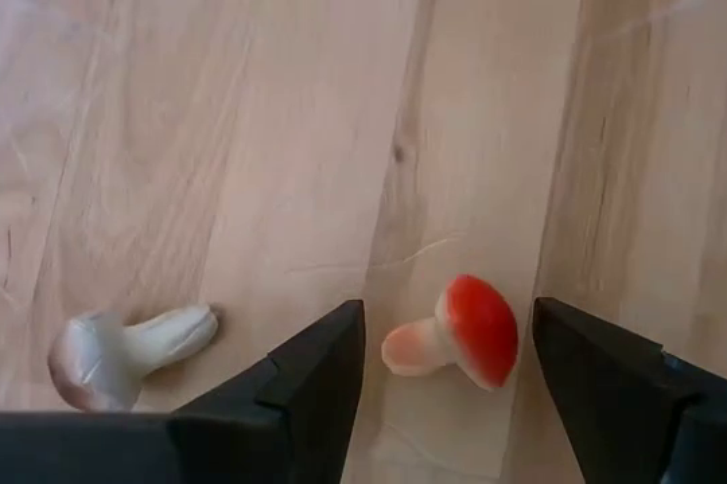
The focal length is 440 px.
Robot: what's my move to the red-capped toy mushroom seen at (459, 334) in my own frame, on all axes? Right: 0.3 cm, down: 0.1 cm, back: 0.4 cm.
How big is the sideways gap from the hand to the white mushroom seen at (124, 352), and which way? Left: 8.0 cm.
